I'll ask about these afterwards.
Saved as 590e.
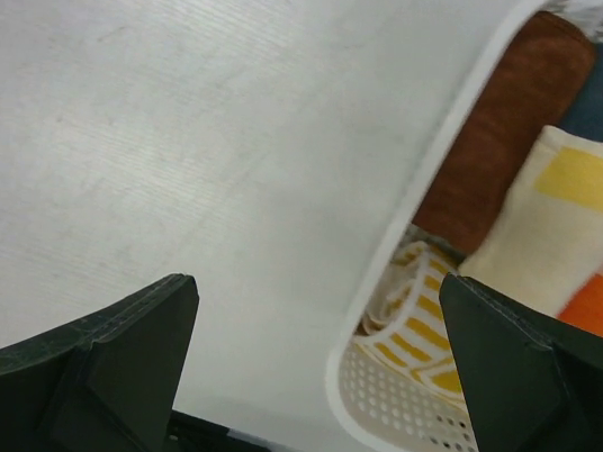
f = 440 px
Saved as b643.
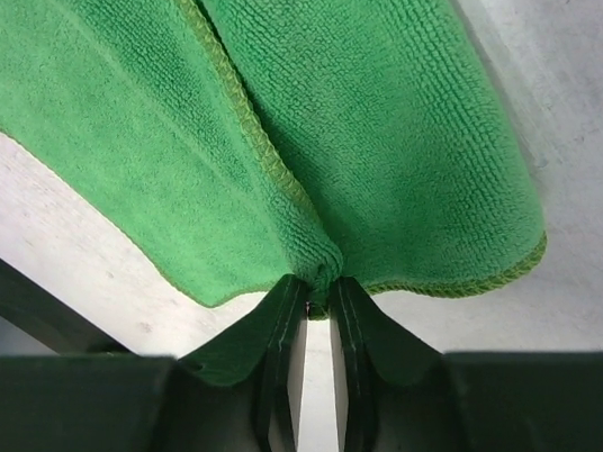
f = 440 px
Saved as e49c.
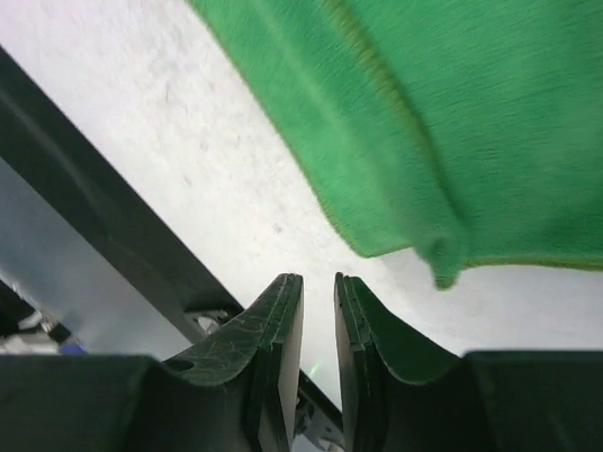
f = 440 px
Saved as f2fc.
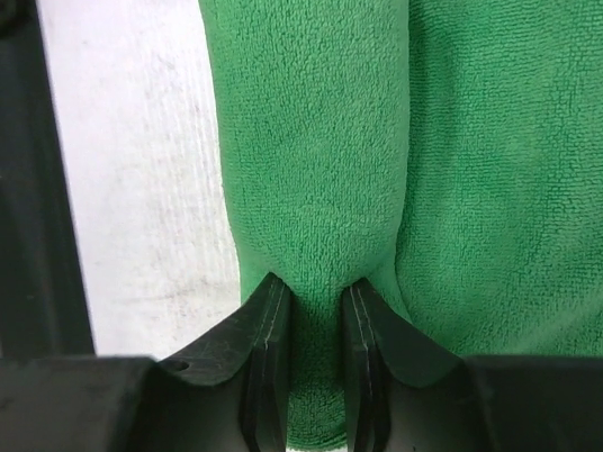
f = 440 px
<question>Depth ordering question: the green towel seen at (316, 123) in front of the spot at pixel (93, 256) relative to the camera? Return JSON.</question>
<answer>{"answer": true}</answer>
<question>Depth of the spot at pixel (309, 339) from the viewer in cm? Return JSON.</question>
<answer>{"answer_cm": 12.6}</answer>
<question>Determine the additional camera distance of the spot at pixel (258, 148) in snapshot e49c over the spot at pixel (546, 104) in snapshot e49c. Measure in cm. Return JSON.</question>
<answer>{"answer_cm": 7.7}</answer>
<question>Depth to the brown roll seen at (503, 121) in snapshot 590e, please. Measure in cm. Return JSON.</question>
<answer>{"answer_cm": 27.4}</answer>
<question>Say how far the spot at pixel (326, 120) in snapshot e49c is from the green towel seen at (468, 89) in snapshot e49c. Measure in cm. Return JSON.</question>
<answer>{"answer_cm": 5.3}</answer>
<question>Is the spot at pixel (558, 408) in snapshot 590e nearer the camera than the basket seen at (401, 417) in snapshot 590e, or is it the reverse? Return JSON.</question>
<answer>{"answer": "spot at pixel (558, 408) in snapshot 590e"}</answer>
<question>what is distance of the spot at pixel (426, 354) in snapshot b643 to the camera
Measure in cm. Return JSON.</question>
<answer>{"answer_cm": 7.9}</answer>
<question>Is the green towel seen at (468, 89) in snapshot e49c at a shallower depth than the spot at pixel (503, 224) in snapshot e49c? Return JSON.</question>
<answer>{"answer": true}</answer>
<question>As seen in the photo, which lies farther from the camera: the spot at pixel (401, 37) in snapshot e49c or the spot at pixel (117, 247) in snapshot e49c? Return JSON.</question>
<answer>{"answer": "spot at pixel (117, 247) in snapshot e49c"}</answer>
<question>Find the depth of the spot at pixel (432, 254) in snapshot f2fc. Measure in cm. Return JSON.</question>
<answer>{"answer_cm": 14.4}</answer>
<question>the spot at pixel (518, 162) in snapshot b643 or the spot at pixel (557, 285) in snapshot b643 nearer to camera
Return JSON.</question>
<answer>{"answer": "spot at pixel (518, 162) in snapshot b643"}</answer>
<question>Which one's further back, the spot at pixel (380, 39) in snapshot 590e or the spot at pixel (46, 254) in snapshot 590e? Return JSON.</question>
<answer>{"answer": "spot at pixel (46, 254) in snapshot 590e"}</answer>
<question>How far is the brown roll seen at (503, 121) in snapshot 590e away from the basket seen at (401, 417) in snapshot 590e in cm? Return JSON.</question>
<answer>{"answer_cm": 24.0}</answer>
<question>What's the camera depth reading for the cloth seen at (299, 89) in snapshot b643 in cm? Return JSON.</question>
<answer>{"answer_cm": 12.0}</answer>
